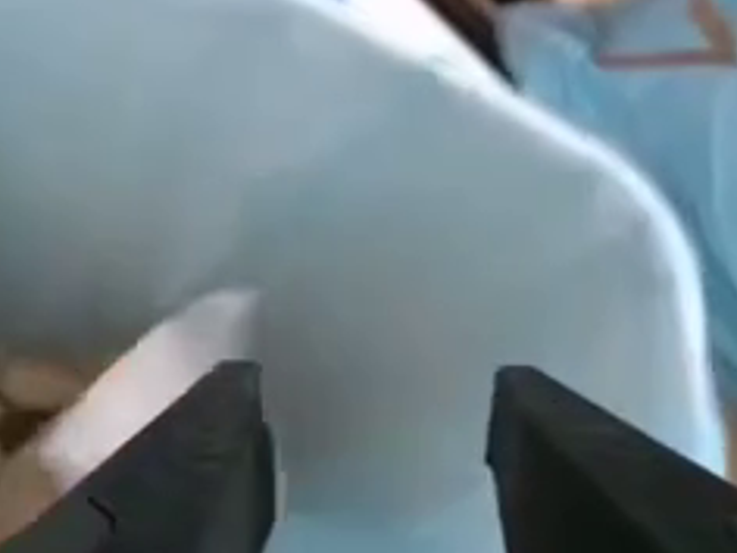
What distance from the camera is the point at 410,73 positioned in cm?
19.6

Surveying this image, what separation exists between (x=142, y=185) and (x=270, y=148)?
3.4 cm

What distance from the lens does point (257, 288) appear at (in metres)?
0.249

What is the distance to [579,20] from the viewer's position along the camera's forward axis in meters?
0.541

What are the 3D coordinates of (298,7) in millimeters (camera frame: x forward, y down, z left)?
(188, -50, 14)

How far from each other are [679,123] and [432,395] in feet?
1.049

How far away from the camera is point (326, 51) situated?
0.194 meters

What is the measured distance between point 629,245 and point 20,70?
0.130 metres

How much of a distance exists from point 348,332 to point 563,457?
0.164 m

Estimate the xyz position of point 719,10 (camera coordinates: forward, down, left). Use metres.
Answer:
(0.471, -0.122, -0.160)

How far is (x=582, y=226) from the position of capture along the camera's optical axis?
209mm

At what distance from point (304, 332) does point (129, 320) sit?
0.165ft

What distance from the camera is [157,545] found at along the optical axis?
0.219ft

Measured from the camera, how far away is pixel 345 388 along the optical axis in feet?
0.846

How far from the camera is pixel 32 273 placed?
0.257 m

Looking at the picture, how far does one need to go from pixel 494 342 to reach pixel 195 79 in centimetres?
8.8

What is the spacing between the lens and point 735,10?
47.0cm

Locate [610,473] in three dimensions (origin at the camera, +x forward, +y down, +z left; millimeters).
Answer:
(82, 15, -19)
